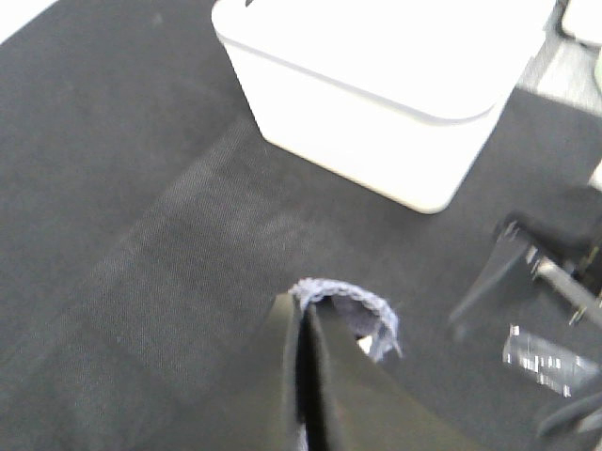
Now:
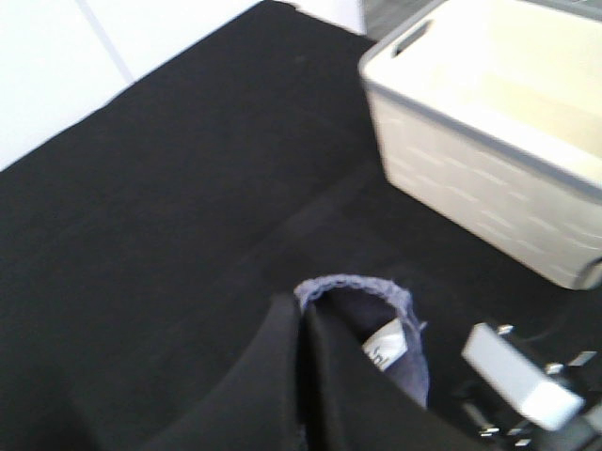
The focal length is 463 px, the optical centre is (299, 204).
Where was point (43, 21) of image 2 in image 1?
out of view
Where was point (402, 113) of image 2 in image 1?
[255, 64]
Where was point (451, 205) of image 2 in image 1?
[319, 151]
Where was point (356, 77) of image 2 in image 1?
[214, 32]
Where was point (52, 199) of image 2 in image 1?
out of view
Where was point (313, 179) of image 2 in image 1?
[186, 145]
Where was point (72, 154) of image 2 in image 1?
out of view
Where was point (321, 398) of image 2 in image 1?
on the gripper
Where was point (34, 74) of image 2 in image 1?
out of view
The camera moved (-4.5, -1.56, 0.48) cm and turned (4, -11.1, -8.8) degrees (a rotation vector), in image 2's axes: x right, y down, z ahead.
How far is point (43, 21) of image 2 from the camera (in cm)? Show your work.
In image 1: out of view, so can't triangulate
Depth ≈ 84.3 cm
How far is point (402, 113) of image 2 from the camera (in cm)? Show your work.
In image 1: (255, 64)
Lens distortion: small
With the camera's turn undone = (255, 64) rotated by (-4, 11.1, 8.8) degrees = (364, 100)
Parallax in x = 364 − 402 = -38 px
Pixels from centre = 364 − 299 = 65 px
Depth = (focal length × move right − pixels from centre × move ahead) / parallax = (463 × (-4.5) − 65 × 0.48) / (-38) = (-2083.5 − 31.2) / (-38) = -2114.7 / (-38) = 55.6 cm
